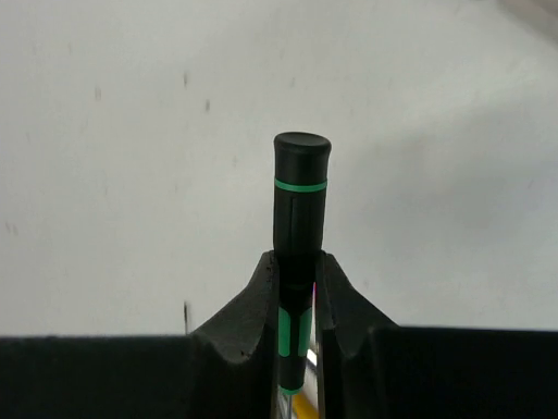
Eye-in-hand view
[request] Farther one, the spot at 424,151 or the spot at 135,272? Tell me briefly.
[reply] The farther one is the spot at 135,272.
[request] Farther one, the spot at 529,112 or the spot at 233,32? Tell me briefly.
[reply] The farther one is the spot at 233,32.
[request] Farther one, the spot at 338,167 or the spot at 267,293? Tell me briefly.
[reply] The farther one is the spot at 338,167.
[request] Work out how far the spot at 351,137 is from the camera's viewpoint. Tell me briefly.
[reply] Roughly 28cm.
